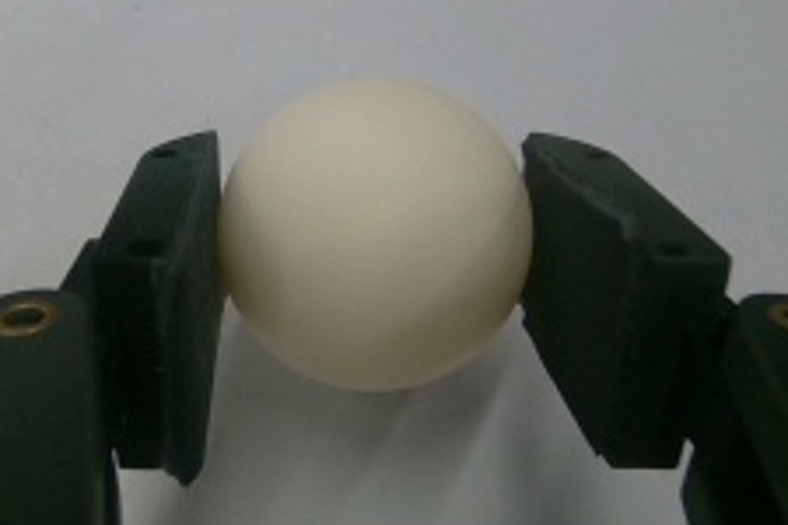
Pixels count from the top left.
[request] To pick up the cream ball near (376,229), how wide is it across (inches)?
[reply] 1.4 inches
